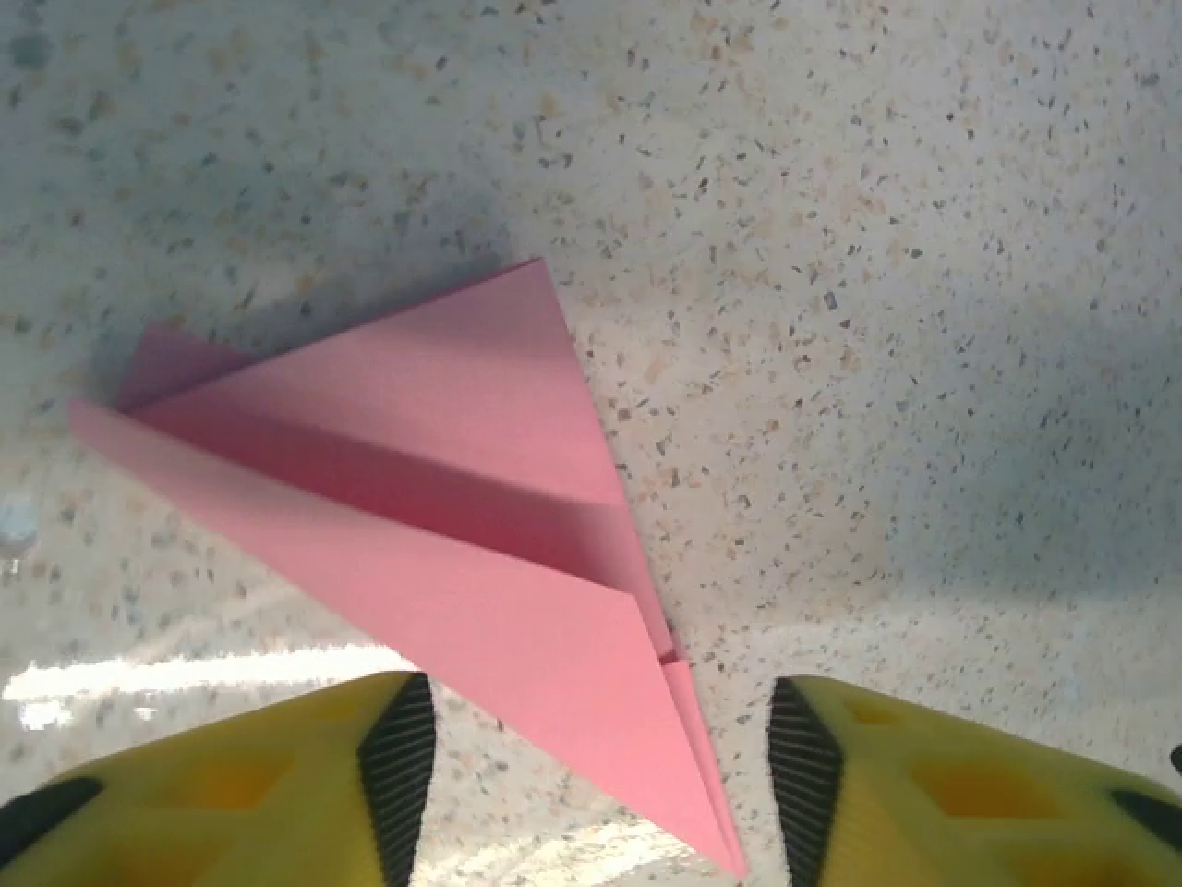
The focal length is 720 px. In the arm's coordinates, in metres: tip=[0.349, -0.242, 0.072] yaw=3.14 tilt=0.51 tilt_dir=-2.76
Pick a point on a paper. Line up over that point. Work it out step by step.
Paper: at (412, 462)
Spot straight below the gripper: (463, 534)
Offset right in the picture ≈ -0.009 m
Offset up in the picture ≈ 0.016 m
Picture right, in the arm's axes = (cos(yaw), sin(yaw)) = (cos(3.14), sin(3.14)) = (-1.000, 0.002)
Picture up, in the arm's axes = (-sin(yaw), cos(yaw)) = (-0.002, -1.000)
Move = offset right × picture right + offset up × picture up = -0.009 × (-1.000, 0.002) + 0.016 × (-0.002, -1.000) = (0.009, -0.016) m
Goal = tip + move = (0.349, -0.242) + (0.009, -0.016) = (0.358, -0.258) m
Distance to move = √(0.009² + (-0.016)²) = 0.018 m
Lined up already (within 0.02 m)? 0.018 < 0.02, so yes
